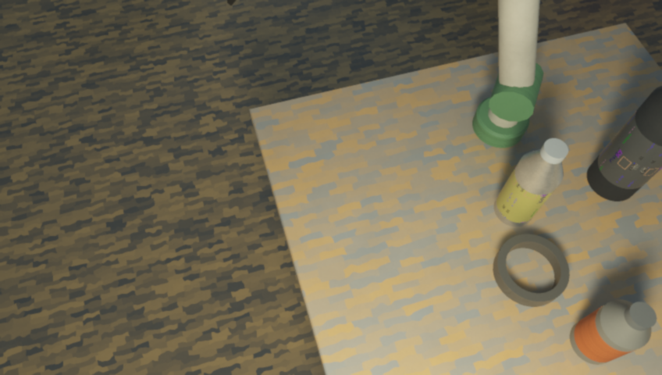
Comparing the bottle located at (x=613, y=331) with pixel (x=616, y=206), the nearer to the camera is the bottle located at (x=613, y=331).
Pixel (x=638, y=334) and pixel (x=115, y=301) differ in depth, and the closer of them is pixel (x=638, y=334).
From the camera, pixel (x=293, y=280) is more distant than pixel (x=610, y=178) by 62.5 centimetres.
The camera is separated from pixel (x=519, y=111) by 79.6 centimetres.
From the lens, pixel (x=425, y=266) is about 77.7 centimetres away.
